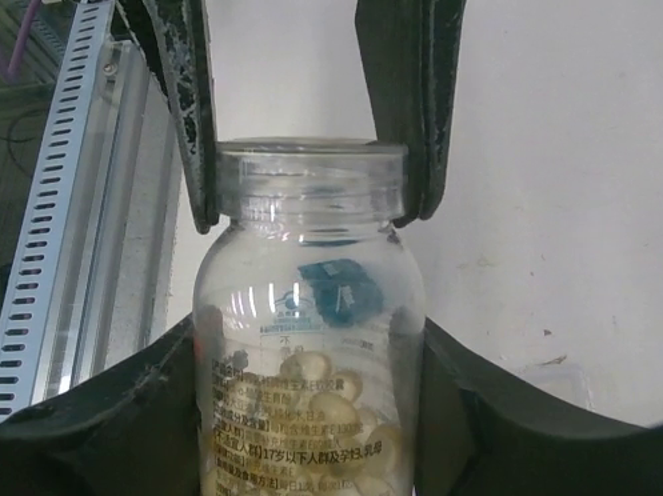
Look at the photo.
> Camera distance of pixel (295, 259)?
0.096 m
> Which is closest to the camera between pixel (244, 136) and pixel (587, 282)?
Pixel (587, 282)
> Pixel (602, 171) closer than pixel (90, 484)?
No
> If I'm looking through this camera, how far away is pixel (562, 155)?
0.334 m
